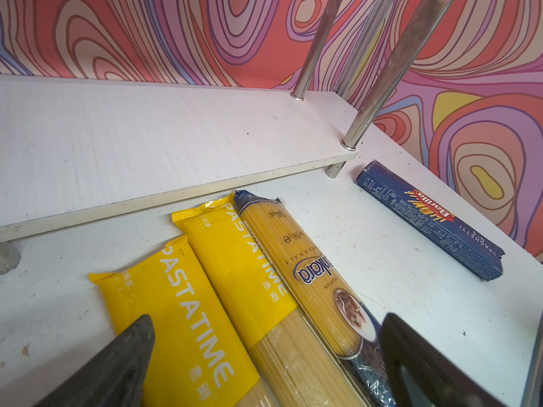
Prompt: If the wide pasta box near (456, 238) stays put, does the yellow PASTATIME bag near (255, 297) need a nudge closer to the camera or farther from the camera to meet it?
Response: farther

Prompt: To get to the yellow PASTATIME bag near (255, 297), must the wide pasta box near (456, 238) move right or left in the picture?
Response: left

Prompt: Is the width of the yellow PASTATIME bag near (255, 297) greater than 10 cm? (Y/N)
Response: N

